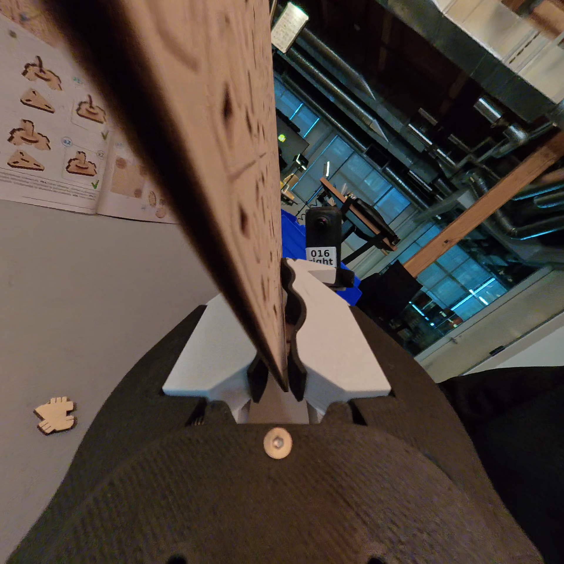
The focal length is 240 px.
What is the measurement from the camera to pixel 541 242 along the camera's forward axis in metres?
3.410

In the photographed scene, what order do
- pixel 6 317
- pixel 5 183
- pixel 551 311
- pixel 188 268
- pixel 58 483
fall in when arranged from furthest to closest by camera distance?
1. pixel 551 311
2. pixel 188 268
3. pixel 5 183
4. pixel 6 317
5. pixel 58 483

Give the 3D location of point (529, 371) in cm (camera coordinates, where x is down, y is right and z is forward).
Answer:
(12.9, 35.7, 34.2)

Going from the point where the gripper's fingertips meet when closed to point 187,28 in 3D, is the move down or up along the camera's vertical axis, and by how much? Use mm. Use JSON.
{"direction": "up", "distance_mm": 22}

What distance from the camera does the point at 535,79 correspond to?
5.949 ft

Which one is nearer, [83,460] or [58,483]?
[83,460]

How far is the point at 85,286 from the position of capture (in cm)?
18.1

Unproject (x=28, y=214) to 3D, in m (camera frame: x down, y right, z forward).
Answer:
(-0.055, -0.206, 0.193)

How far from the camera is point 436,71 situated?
10.183ft

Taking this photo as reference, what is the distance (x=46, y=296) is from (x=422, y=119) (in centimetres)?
520.3

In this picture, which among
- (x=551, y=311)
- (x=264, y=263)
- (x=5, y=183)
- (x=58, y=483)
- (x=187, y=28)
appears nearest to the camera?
(x=187, y=28)

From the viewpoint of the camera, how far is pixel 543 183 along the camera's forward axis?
2253mm

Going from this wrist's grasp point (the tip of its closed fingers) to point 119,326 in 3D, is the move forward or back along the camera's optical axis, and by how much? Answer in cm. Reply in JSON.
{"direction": "forward", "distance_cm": 2.5}

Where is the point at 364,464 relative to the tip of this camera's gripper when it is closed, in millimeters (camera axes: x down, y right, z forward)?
(51, 16, -106)

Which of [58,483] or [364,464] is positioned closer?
[364,464]

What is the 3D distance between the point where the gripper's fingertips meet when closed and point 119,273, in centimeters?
16.0

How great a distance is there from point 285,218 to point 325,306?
1.517ft

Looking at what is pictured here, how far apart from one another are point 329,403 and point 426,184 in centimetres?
599.7

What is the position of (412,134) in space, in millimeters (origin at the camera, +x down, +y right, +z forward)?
(-2504, 2224, 4022)

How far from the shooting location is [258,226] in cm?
6.7

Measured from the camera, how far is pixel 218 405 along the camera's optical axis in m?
0.060

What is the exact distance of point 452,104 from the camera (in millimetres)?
3291

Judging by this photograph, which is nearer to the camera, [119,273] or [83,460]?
[83,460]

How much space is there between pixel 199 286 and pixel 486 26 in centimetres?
306.1

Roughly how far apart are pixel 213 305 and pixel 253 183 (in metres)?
0.052

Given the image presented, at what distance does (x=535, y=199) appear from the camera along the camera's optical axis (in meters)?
2.486

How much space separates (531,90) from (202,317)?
3.063 metres
